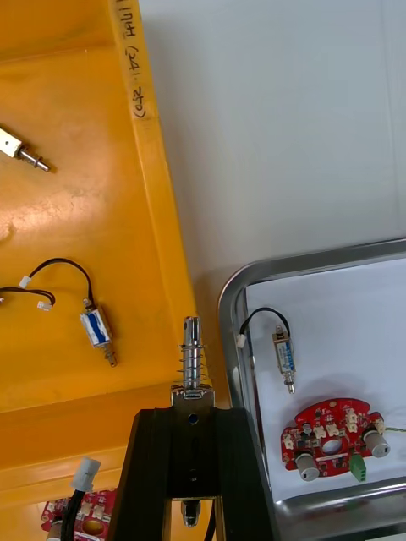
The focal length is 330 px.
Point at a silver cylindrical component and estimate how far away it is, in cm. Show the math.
Pixel: (308, 468)
Edges: (299, 470), (316, 464)
Apparent span = √((316 - 299)² + (470 - 464)²) = 18 px
Physical span ≈ 1.5 cm
Depth = focal length · physical span / apparent span = 330 · 1.5 / 18 = 27.5 cm
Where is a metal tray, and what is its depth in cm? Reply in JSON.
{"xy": [382, 508], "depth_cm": 29.4}
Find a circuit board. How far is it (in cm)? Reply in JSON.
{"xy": [333, 433], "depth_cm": 28.2}
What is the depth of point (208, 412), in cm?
10.1
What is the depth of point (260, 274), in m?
0.245
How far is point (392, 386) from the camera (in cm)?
29.4
